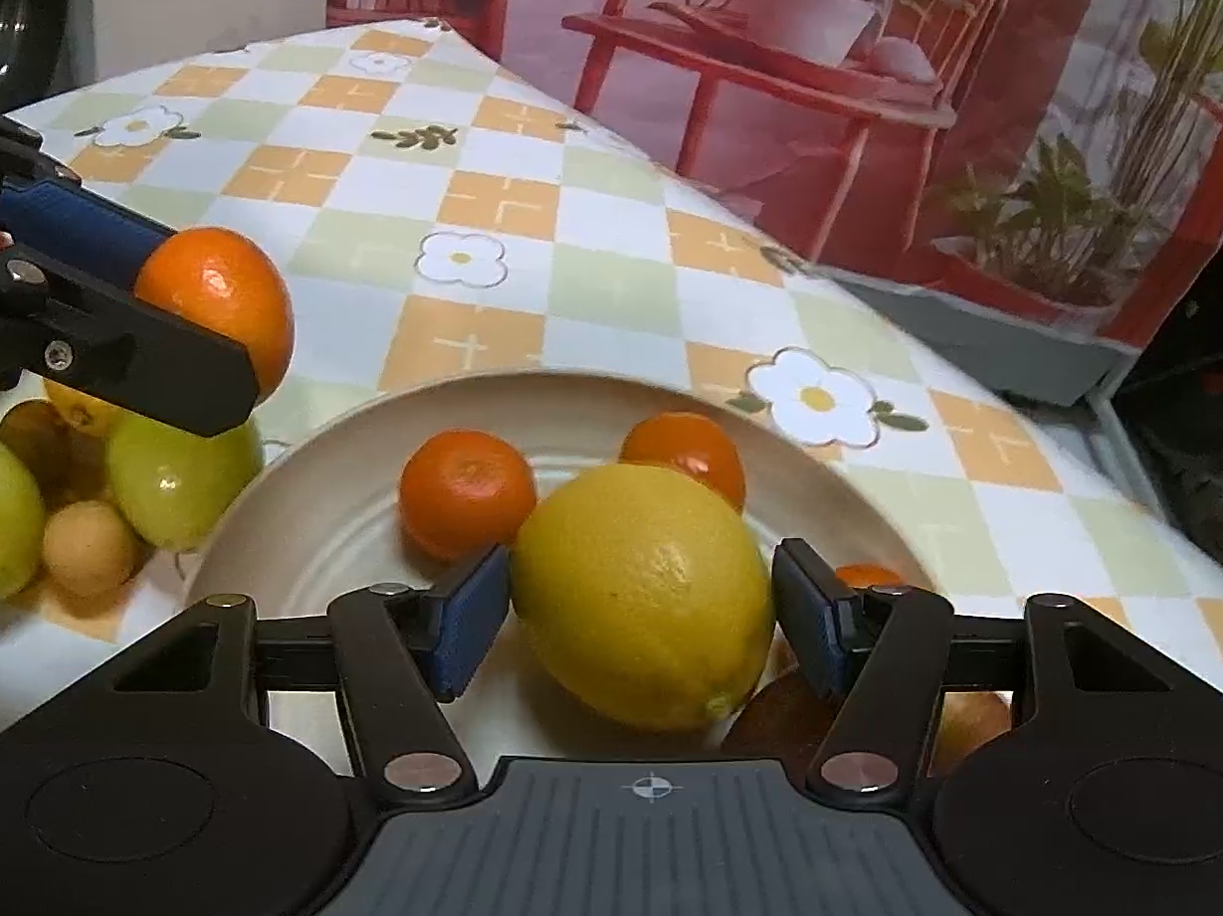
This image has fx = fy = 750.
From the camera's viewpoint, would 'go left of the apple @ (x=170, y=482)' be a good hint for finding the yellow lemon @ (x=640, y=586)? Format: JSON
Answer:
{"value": "no"}
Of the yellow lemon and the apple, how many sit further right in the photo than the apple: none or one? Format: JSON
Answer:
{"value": "one"}
